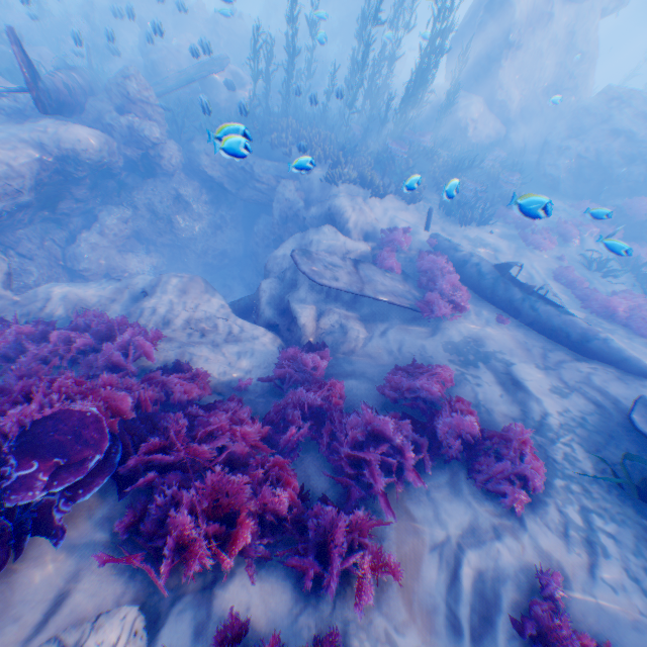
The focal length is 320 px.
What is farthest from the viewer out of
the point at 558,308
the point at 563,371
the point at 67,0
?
the point at 67,0

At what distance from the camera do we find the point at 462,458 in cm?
526

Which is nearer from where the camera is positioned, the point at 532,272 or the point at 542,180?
the point at 532,272

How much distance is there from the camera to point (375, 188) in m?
13.2

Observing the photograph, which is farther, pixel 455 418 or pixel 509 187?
pixel 509 187

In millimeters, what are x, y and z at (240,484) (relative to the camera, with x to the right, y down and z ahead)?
(-971, 1878, 3768)

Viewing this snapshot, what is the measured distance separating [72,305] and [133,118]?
8.01 metres

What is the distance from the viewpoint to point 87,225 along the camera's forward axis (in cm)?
1227

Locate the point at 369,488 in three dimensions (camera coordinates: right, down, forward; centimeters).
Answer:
(65, 234, 457)

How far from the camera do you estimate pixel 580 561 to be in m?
4.14

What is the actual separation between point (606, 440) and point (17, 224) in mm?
16065

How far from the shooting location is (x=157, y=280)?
8898 millimetres

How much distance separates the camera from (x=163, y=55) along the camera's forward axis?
17.0 metres

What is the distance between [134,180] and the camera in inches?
523

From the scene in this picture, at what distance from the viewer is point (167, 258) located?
600 inches

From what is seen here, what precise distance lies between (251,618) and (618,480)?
205 inches

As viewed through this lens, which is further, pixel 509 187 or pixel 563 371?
pixel 509 187

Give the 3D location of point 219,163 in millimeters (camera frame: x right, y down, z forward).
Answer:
(-4512, -6977, 14086)

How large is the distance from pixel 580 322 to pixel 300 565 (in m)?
8.85

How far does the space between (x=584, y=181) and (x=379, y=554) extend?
852 inches

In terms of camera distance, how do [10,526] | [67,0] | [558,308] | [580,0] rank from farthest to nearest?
[67,0]
[580,0]
[558,308]
[10,526]

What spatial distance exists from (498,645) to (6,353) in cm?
841

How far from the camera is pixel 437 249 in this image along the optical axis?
12.0m
